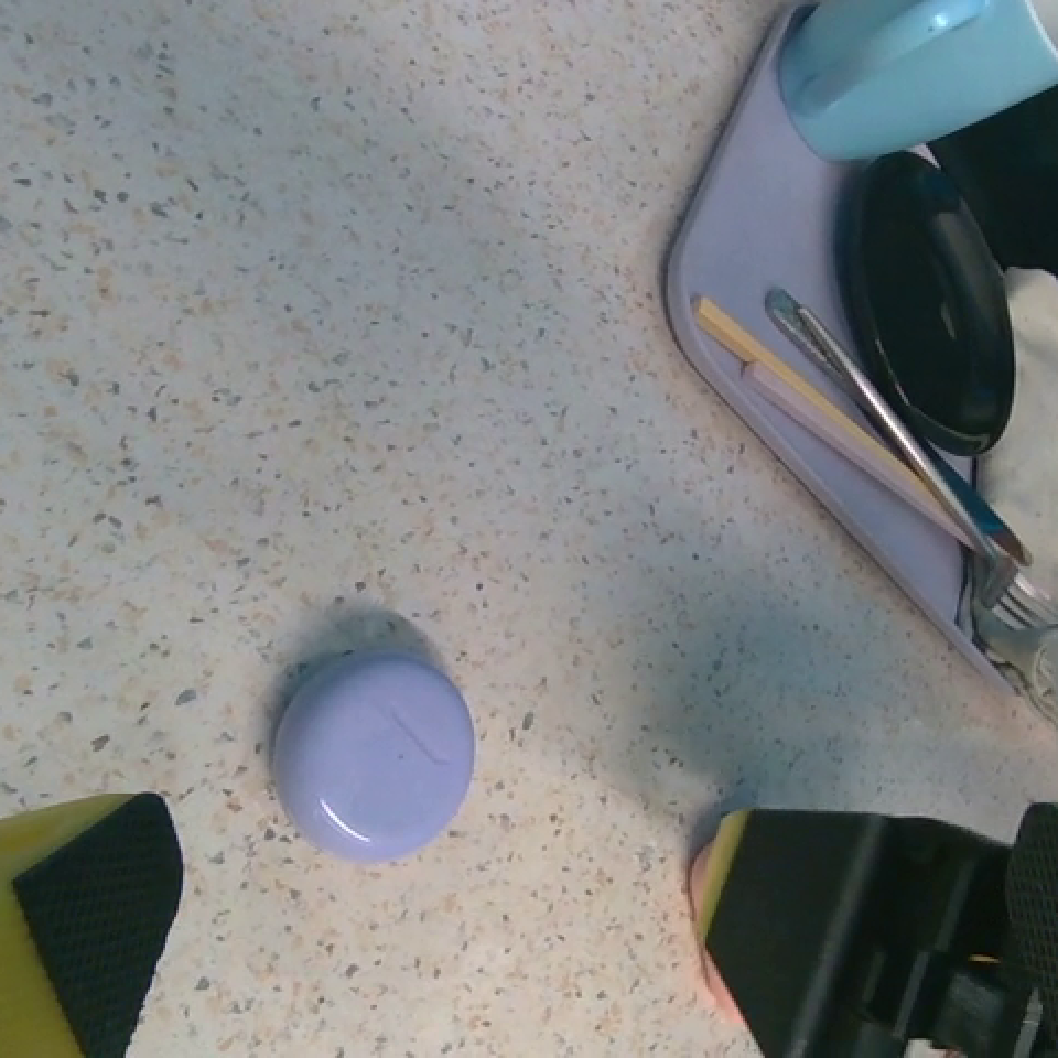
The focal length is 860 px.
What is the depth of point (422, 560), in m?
0.234
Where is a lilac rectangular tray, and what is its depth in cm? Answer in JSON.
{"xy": [746, 245], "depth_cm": 34.3}
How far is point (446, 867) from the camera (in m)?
0.225
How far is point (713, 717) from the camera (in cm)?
29.9
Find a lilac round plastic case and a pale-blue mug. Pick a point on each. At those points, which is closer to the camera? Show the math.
Lilac round plastic case: at (375, 752), depth ≈ 19.6 cm
Pale-blue mug: at (922, 54), depth ≈ 32.7 cm
Comparison: 19.6 < 32.7
Closer to the camera: lilac round plastic case
